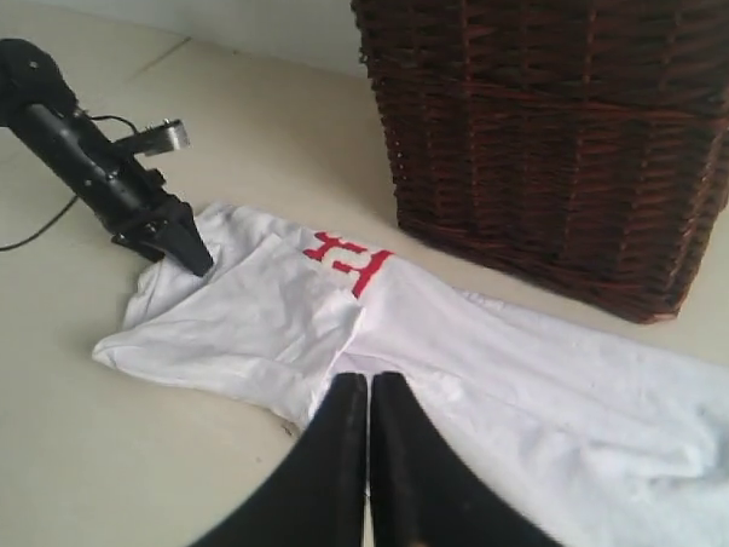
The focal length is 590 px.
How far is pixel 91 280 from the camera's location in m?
0.664

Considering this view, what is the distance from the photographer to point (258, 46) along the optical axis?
37.13 inches

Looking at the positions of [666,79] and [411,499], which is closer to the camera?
[411,499]

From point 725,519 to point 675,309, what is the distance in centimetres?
16.5

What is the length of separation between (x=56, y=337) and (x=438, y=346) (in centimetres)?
38.8

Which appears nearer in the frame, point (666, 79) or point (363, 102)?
point (666, 79)

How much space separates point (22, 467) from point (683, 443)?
0.536m

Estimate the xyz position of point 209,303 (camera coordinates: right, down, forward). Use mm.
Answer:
(-154, 29, 594)

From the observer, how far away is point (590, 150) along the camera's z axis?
0.430m

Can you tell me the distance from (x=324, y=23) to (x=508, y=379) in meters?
0.568

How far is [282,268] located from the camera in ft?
1.971

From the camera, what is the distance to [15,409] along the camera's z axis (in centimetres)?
56.3

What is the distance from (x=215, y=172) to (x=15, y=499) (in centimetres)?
42.1

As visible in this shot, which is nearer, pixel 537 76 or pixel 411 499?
pixel 411 499

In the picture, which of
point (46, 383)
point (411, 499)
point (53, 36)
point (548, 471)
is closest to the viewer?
point (411, 499)

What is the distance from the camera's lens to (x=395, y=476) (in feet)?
0.265

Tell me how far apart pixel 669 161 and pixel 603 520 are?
253 millimetres

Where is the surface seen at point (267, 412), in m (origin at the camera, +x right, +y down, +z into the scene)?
(-0.083, 0.119, 0.521)

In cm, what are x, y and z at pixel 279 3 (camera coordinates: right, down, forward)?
(-12.1, -38.7, 84.3)

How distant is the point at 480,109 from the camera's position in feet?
1.499

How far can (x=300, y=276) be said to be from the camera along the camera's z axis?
0.583m

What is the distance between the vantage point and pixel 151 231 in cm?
57.2

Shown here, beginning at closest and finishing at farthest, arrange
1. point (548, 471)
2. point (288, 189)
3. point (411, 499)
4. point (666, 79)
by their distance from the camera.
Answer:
point (411, 499) < point (666, 79) < point (548, 471) < point (288, 189)
